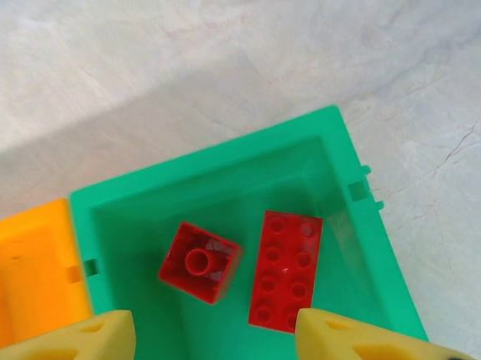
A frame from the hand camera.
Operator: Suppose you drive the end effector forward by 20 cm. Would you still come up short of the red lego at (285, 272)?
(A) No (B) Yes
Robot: (A) No
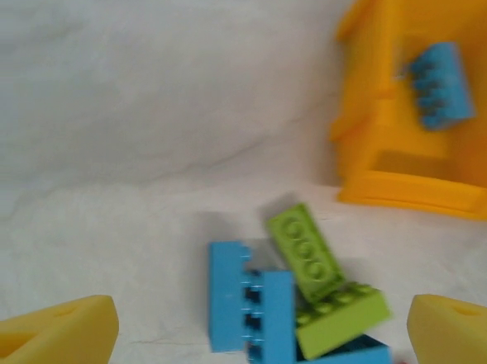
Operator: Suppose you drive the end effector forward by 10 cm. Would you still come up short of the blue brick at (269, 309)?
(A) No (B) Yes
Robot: (A) No
